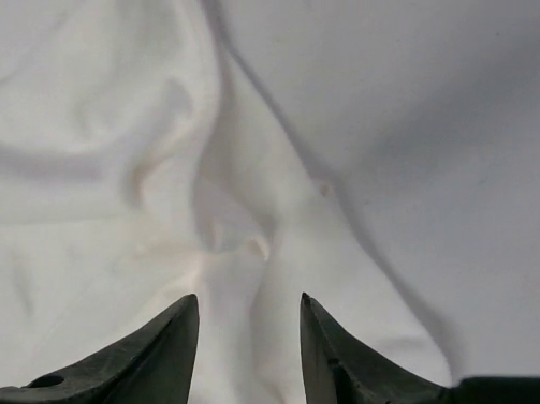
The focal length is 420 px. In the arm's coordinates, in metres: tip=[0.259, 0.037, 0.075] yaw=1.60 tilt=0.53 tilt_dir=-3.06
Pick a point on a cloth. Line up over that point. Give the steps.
Cloth: pixel (121, 177)
Going straight down, the gripper lands at: (258, 245)
Error right in the picture ~ -0.065 m
Error up in the picture ~ 0.035 m
Picture right, in the arm's axes = (cos(yaw), sin(yaw)) = (cos(1.60), sin(1.60)) = (-0.029, 1.000)
Picture up, in the arm's axes = (-sin(yaw), cos(yaw)) = (-1.000, -0.029)
Move = error right * picture right + error up * picture up = -0.065 * (-0.029, 1.000) + 0.035 * (-1.000, -0.029) = (-0.033, -0.066) m
New position = tip + move = (0.259, 0.037) + (-0.033, -0.066) = (0.226, -0.029) m
Distance to move = sqrt((-0.033)**2 + (-0.066)**2) = 0.074 m
Lined up before the move (within 0.02 m)? 0.074 >= 0.02, so no
